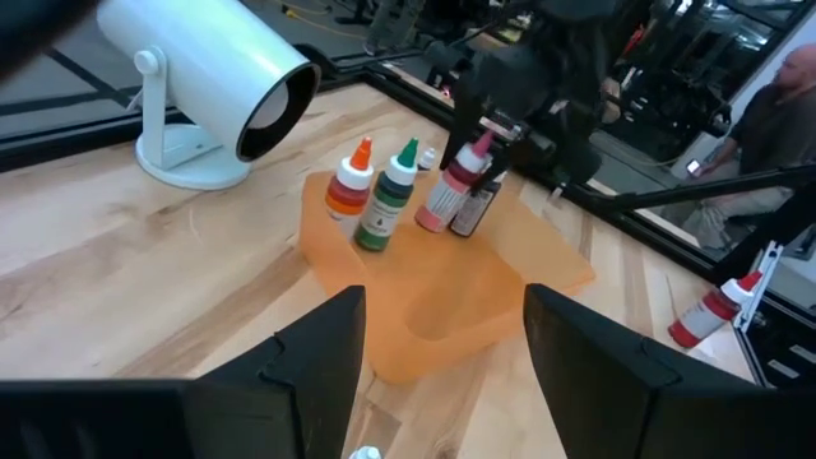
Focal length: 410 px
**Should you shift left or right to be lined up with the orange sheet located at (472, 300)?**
Right.

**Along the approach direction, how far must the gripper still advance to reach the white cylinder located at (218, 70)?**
24.3 centimeters.

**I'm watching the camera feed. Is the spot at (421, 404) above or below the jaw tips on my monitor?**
Below.

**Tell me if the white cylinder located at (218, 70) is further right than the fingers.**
Nope.

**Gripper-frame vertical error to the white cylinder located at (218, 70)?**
Up 6.6 centimeters.

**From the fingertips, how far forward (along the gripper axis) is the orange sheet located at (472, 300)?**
27.9 centimeters.

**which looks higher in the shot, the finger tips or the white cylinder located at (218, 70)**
The white cylinder located at (218, 70).

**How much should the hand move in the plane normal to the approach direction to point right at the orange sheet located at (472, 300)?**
Right 5.2 centimeters, down 15.3 centimeters.

